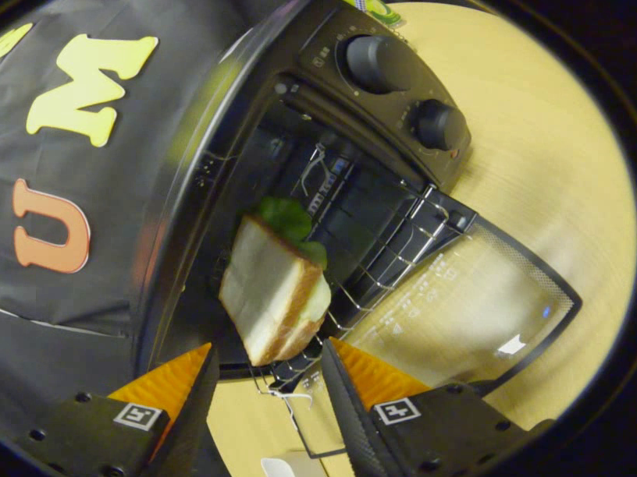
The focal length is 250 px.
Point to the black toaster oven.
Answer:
(229, 118)

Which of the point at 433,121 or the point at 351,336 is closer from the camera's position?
the point at 433,121

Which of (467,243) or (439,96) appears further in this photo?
(467,243)

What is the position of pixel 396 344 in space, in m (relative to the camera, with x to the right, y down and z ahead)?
(0.073, 0.103, 0.192)

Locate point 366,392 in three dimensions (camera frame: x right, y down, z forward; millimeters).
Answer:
(24, 71, 83)

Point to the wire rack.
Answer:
[386,259]

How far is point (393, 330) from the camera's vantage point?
0.655 feet

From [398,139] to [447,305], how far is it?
143mm

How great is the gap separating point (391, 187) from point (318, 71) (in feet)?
0.444

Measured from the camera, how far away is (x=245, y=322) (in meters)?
0.175

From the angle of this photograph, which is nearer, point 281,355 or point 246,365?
point 281,355

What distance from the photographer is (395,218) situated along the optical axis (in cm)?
19.1

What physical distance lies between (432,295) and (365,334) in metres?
0.076

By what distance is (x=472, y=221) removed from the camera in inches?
5.62

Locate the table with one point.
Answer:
(542, 157)

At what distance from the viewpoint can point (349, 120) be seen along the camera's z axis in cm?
10.4

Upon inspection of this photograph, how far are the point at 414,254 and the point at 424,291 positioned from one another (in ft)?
0.153

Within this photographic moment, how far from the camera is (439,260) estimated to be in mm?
189

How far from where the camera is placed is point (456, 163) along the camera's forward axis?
0.167 m

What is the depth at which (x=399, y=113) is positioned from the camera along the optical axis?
0.109 metres
